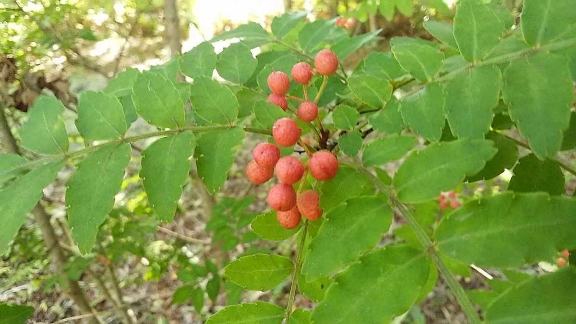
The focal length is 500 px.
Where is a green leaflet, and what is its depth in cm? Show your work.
Location: (375, 287)
Opposite edges: (313, 319), (429, 259)
Span in the image = sqrt((429 - 313)^2 + (319 - 259)^2) = 131 px
Actual span ≈ 2.0 cm
Distance from the camera = focal length * actual span / span in the image = 500 * 2.0 / 131 = 7.6 cm
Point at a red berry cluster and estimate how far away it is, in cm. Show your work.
Location: (289, 138)
Opposite edges: (285, 228), (303, 62)
Span in the image = sqrt((303 - 285)^2 + (228 - 62)^2) = 167 px
Actual span ≈ 3.0 cm
Distance from the camera = focal length * actual span / span in the image = 500 * 3.0 / 167 = 9.0 cm
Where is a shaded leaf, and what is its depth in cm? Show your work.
Location: (94, 191)
Opposite edges: (78, 249), (113, 144)
Span in the image = sqrt((113 - 78)^2 + (249 - 144)^2) = 111 px
Actual span ≈ 2.0 cm
Distance from the camera = focal length * actual span / span in the image = 500 * 2.0 / 111 = 9.0 cm
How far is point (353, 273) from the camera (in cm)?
7.8
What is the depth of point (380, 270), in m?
0.08
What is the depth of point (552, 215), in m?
0.07
